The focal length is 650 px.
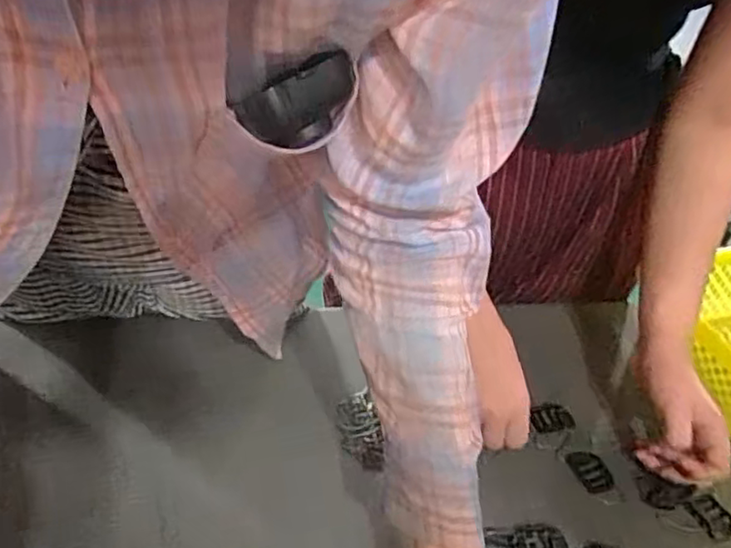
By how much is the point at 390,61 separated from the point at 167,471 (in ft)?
1.26

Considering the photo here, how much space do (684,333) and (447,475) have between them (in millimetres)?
291

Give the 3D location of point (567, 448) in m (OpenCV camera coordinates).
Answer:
(0.179, 0.156, 0.583)

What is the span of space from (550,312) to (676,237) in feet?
0.62

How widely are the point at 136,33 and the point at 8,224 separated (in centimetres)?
9.9

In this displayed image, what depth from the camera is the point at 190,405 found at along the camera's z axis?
591mm

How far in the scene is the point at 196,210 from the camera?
39.1 cm

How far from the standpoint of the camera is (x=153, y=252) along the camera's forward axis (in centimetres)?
49.6

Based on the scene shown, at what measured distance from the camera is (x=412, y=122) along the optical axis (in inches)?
11.81

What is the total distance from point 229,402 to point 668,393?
0.38 m

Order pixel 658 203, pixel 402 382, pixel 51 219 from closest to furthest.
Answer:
1. pixel 51 219
2. pixel 402 382
3. pixel 658 203

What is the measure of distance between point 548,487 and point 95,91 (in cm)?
46.1

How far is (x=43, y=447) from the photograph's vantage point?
1.678 feet

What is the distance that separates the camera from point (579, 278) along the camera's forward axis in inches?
28.03

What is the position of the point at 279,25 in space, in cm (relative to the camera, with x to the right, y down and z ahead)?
(-3.3, -9.6, 25.3)

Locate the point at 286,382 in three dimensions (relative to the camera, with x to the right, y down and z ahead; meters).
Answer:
(-0.075, 0.103, 0.611)

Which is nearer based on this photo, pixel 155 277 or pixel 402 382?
pixel 402 382

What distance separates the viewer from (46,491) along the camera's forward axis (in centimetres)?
49.1

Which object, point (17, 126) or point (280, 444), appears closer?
point (17, 126)

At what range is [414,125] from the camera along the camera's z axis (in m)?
0.30

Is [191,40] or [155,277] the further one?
[155,277]

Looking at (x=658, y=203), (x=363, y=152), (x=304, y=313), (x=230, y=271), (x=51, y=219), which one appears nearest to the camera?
(x=51, y=219)

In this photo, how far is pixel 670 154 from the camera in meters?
0.58
